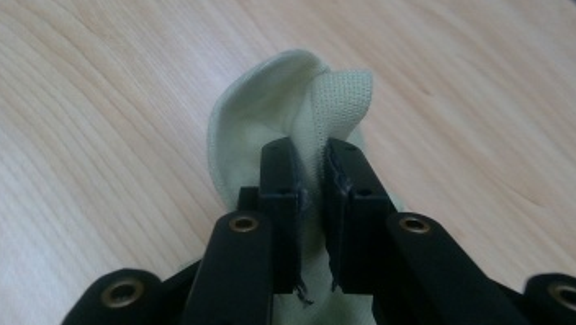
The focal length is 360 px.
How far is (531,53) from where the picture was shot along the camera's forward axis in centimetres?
29.1

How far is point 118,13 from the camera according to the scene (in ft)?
0.699

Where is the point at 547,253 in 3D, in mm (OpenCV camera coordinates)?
(161, 57, 229)

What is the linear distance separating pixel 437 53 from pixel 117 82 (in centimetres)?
22.2

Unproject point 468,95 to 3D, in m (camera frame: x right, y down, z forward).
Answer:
(0.129, -0.048, 0.258)

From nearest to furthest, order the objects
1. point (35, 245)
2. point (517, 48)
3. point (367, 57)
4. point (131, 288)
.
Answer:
1. point (131, 288)
2. point (35, 245)
3. point (367, 57)
4. point (517, 48)

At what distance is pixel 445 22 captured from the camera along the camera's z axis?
0.916ft

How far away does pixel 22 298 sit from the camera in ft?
0.508

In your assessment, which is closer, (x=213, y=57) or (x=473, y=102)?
(x=213, y=57)

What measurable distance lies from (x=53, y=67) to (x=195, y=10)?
0.092 m

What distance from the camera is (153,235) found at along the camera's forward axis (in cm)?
17.7

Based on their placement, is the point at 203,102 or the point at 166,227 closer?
the point at 166,227

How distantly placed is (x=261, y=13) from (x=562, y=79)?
0.244 meters

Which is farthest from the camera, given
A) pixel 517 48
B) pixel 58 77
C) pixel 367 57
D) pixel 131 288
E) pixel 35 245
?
pixel 517 48

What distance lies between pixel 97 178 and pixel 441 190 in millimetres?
199

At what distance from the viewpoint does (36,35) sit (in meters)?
0.196

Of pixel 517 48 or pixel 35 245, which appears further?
pixel 517 48

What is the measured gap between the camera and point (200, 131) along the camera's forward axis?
20.1cm

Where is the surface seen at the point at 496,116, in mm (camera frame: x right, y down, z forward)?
(148, -33, 258)

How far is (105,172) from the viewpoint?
0.181m

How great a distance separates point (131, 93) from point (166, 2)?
0.231ft

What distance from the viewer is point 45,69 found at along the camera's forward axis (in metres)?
0.191

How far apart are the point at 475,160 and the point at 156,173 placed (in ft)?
0.660
